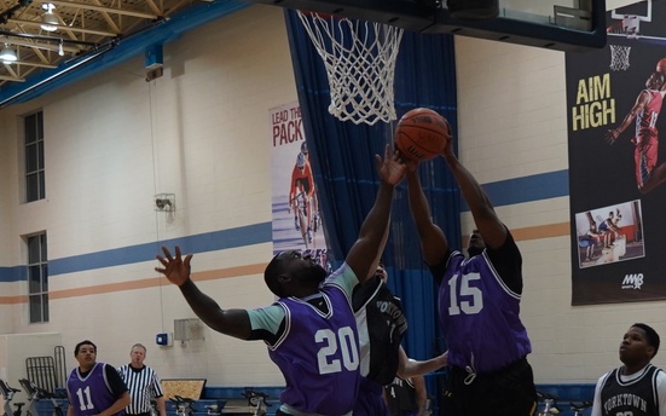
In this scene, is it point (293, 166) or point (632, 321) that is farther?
point (293, 166)

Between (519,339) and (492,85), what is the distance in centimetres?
795

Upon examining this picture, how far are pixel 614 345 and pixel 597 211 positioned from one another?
1432mm

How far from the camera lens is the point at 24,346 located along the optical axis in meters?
19.6

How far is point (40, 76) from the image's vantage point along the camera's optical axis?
20.4 meters

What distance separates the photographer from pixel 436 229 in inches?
211

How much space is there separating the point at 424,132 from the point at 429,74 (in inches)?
304

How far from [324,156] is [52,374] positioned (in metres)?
10.3

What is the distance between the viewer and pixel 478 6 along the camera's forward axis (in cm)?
528

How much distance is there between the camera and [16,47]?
19568 mm

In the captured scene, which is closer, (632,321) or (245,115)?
(632,321)

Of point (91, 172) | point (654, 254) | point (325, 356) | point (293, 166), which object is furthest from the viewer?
point (91, 172)

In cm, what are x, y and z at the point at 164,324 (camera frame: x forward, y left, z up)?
(1731, 277, -192)

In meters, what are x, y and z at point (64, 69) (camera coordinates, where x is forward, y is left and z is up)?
(19.10, 4.89, 2.52)

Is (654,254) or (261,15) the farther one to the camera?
(261,15)

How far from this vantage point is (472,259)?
511cm

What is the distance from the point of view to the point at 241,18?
52.9 ft

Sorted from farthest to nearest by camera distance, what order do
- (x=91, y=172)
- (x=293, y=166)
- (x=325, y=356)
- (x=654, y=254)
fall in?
(x=91, y=172), (x=293, y=166), (x=654, y=254), (x=325, y=356)

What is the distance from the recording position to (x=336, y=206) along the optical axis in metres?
11.7

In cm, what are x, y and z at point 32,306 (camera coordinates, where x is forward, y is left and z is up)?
(2126, 610, -200)

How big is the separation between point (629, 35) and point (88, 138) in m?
11.4

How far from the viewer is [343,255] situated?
1157 centimetres

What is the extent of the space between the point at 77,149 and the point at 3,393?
4.68 m
